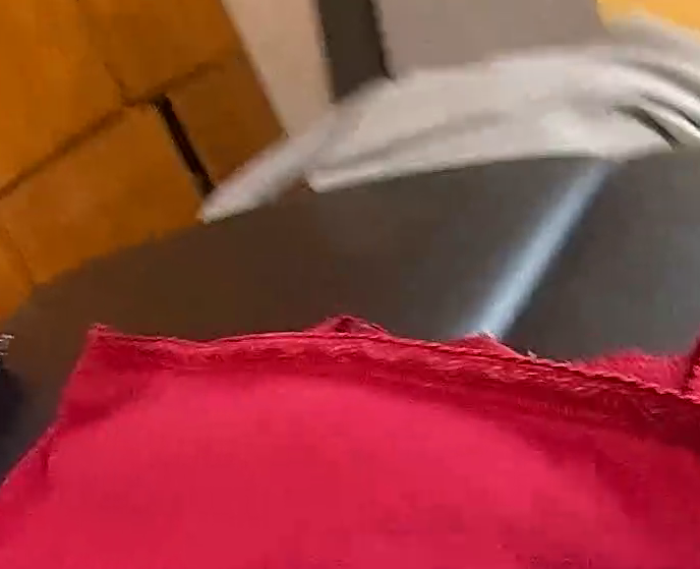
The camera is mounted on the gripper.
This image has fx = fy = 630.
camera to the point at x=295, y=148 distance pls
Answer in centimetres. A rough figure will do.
90 centimetres from the camera.

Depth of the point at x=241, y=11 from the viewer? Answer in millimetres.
About 1461 millimetres.

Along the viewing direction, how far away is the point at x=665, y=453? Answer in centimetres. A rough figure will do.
About 13 centimetres from the camera.

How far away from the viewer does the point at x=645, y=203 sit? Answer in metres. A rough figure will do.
That's 0.33 metres.

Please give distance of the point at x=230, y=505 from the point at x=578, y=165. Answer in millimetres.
Close to 341 millimetres.

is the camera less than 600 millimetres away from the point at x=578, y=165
Yes

